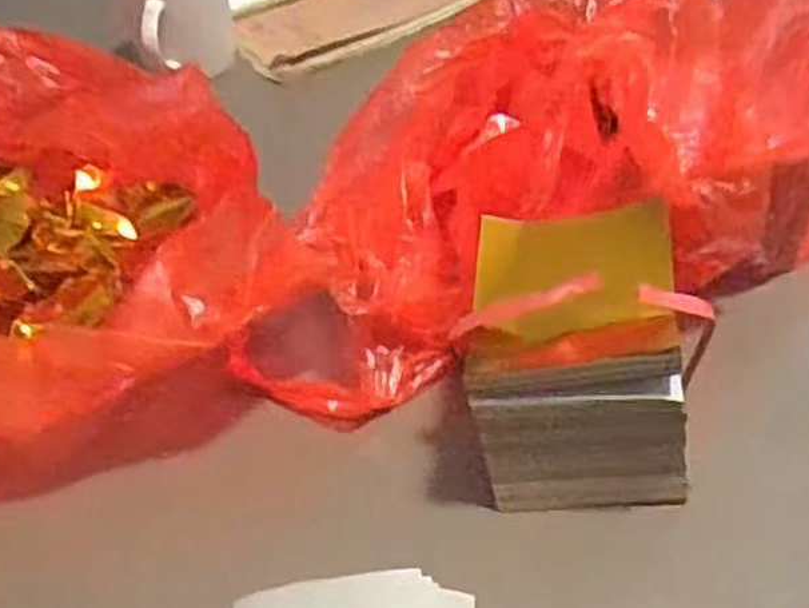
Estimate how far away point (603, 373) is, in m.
0.376
